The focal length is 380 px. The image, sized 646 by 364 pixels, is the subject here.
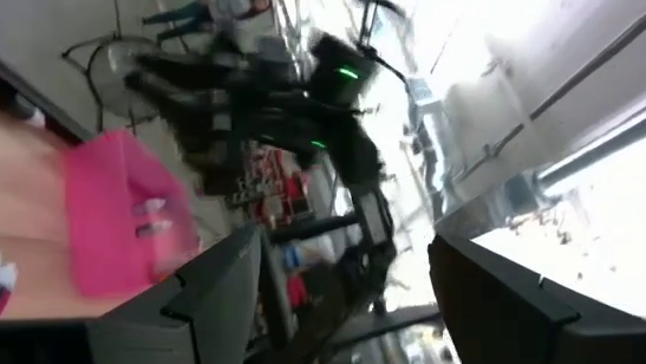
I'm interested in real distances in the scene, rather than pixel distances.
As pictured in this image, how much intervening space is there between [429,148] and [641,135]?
200.5cm

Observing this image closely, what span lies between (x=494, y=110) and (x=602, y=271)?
4.762ft

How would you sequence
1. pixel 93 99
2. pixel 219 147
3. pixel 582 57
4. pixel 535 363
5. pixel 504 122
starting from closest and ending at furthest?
1. pixel 535 363
2. pixel 219 147
3. pixel 93 99
4. pixel 582 57
5. pixel 504 122

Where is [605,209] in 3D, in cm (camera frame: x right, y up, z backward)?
(184.2, -18.1, -252.1)

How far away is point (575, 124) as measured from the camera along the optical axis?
8.650ft

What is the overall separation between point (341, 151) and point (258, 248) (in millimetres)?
342

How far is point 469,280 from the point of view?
3.32 inches

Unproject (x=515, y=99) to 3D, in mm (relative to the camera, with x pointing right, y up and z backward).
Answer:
(1520, 650, -3038)

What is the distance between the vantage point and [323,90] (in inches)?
15.18

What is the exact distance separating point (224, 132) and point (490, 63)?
334.4 centimetres

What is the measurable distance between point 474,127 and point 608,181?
1.273 m

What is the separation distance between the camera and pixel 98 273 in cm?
37.6

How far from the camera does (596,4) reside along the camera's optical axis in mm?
2304

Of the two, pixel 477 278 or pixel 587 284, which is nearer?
pixel 477 278

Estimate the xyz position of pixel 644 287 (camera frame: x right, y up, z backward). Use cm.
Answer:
(197.4, -65.0, -238.5)

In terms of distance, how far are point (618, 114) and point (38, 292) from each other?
294.0 centimetres

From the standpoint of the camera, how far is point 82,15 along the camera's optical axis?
216.6 centimetres

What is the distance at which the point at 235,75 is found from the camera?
14.24 inches

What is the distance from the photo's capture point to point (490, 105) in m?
3.297

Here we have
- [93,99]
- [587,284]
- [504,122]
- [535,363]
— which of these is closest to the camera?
[535,363]

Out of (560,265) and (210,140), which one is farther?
(560,265)

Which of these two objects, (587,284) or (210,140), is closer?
(210,140)

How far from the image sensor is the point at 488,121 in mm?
3367
